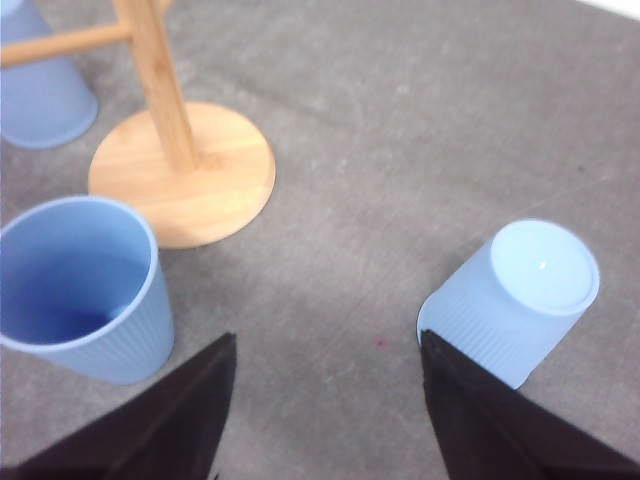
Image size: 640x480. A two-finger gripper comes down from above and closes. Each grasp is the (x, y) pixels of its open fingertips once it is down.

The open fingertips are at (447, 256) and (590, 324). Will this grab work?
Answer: Yes

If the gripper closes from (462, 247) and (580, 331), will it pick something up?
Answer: Yes

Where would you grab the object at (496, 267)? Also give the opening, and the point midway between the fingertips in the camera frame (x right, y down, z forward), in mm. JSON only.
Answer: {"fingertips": [[455, 248], [577, 351]], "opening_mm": 86, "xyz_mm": [106, 34, 262]}

